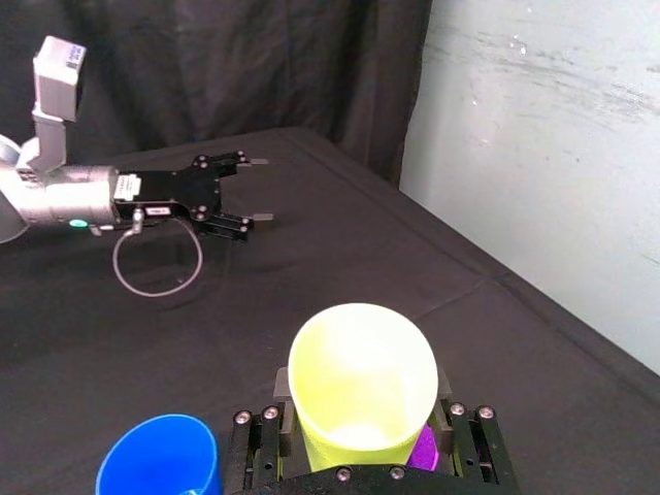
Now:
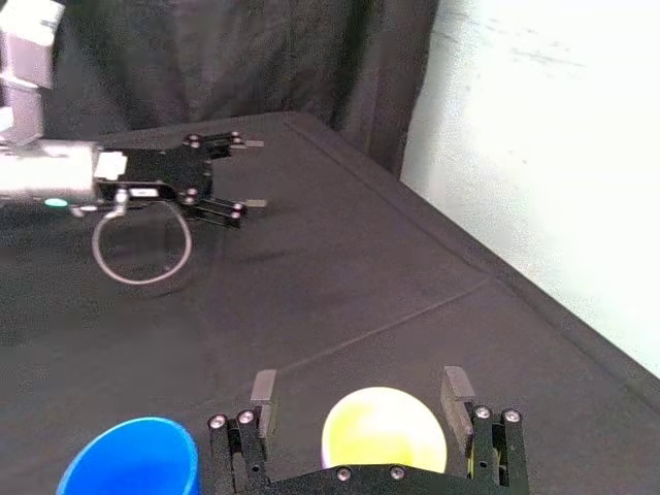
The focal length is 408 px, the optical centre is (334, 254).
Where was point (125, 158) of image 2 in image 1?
[139, 179]
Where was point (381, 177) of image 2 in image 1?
[380, 187]
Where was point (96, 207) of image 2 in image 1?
[113, 226]
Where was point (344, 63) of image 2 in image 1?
[342, 79]
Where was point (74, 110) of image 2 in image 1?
[87, 135]
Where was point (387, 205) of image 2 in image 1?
[386, 214]
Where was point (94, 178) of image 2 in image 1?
[113, 200]
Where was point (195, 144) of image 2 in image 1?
[203, 165]
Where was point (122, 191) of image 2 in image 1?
[138, 210]
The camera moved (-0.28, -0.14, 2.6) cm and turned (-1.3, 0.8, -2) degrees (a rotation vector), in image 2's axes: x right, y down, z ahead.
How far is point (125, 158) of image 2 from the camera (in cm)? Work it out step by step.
Match in image 1: (139, 179)
Lens distortion: small
With the camera's turn undone = (139, 179) rotated by (1.3, -0.8, 2) degrees = (134, 162)
Disparity in x = 134 - 125 = 9 px, too small to triangulate
Estimated depth: about 36.6 cm
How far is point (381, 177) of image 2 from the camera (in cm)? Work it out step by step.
Match in image 1: (380, 187)
Lens distortion: small
With the camera's turn undone = (380, 187) rotated by (1.3, -0.8, 2) degrees = (377, 179)
Disparity in x = 377 - 381 = -4 px, too small to triangulate
Estimated depth: about 63.5 cm
